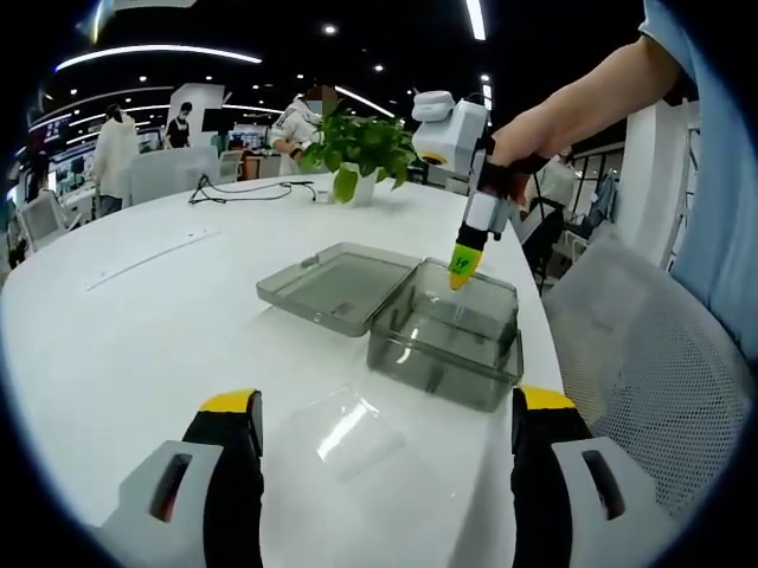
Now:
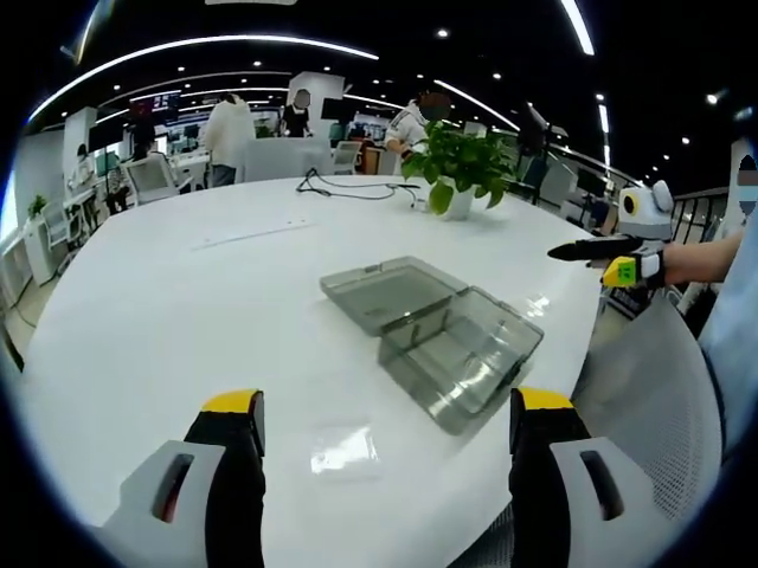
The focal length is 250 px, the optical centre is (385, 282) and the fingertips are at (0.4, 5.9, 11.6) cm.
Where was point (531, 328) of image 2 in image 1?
[500, 286]
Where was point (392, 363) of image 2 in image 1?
[388, 355]
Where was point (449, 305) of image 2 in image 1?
[413, 283]
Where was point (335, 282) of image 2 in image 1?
[275, 284]
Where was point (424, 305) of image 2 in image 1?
[393, 288]
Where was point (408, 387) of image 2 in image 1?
[421, 378]
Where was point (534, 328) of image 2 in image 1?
[504, 285]
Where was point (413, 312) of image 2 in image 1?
[388, 297]
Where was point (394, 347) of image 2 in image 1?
[384, 336]
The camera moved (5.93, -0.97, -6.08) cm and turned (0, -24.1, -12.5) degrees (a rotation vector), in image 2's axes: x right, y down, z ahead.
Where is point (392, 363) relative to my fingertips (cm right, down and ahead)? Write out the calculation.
Same point in image 1: (388, 355)
Lens distortion: small
Without the rotation = (388, 355) rotated by (0, 24.1, 12.5) degrees = (481, 372)
Shift in x = 481 - 392 = 89 px
Pixels from centre = 481 - 385 = 96 px
Depth = (focal length * move right - pixels from centre * move ahead) / shift = (250 * 5.93 - 96 * (-6.08)) / 89 = (1482.5 - (-583.68)) / 89 = 2066.18 / 89 = 23.2 cm
Right of the camera ≈ 0.7 cm
Down from the camera ≈ 7.8 cm
From the fingertips = (right, down, depth) - fingertips = (0.7, 7.8, 23.2) - (0.4, 5.9, 11.6) = (0.3, 1.9, 11.6) cm
Would the fingertips close on that exact spot? no
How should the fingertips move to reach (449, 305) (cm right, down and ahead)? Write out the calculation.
Same point in image 1: (413, 283)
Lens distortion: small
Without the rotation = (413, 283) rotated by (0, 24.1, 12.5) degrees = (530, 303)
Shift in x = 530 - 449 = 81 px
Pixels from centre = 530 - 385 = 145 px
Depth = (focal length * move right - pixels from centre * move ahead) / shift = (250 * 5.93 - 145 * (-6.08)) / 81 = (1482.5 - (-881.6)) / 81 = 2364.1 / 81 = 29.2 cm
Right of the camera ≈ 7.7 cm
Down from the camera ≈ 2.8 cm
From the fingertips = (right, down, depth) - fingertips = (7.7, 2.8, 29.2) - (0.4, 5.9, 11.6) = (7.3, -3.1, 17.6) cm
Would the fingertips close on that exact spot? no
